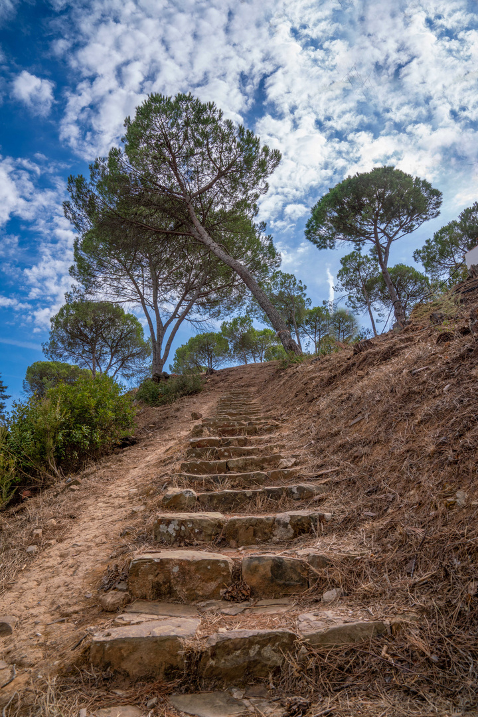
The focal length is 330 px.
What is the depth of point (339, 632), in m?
1.399
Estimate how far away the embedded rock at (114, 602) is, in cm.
182.1
